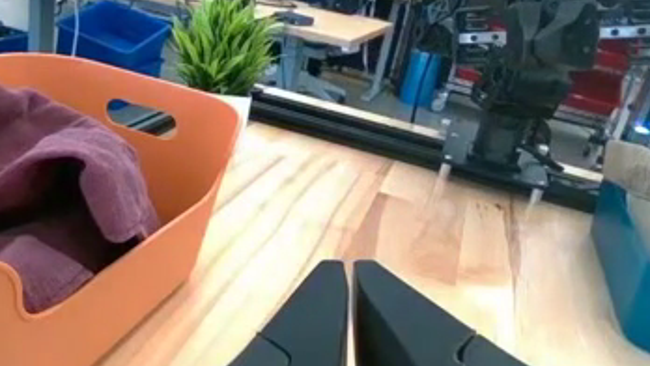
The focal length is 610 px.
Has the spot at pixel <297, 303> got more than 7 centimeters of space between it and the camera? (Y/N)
Y
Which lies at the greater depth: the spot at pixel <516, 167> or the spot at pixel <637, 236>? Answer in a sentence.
Comparing how far the spot at pixel <516, 167> and the spot at pixel <637, 236> are from the camera, the farther is the spot at pixel <516, 167>.
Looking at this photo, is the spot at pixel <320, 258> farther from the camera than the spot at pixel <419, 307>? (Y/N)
Y
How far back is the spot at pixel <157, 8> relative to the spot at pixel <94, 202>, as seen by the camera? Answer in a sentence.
Compared with the spot at pixel <94, 202>, the spot at pixel <157, 8> is farther from the lens by 209.8 centimeters.
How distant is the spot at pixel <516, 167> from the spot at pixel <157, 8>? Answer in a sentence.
A straight line from the spot at pixel <157, 8> to the spot at pixel <516, 167> would be 197.0 centimeters long.
